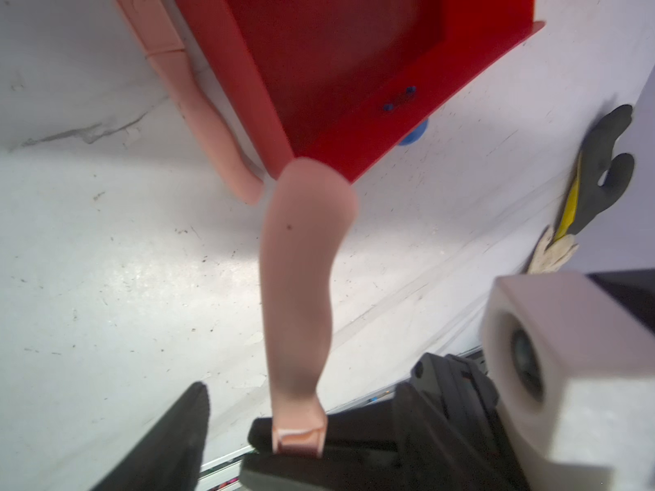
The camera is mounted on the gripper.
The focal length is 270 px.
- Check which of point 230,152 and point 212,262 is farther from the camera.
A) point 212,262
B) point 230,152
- A) point 212,262
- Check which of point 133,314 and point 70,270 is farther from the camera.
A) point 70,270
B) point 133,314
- B) point 133,314
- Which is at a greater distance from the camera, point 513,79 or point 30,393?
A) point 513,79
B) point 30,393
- A) point 513,79
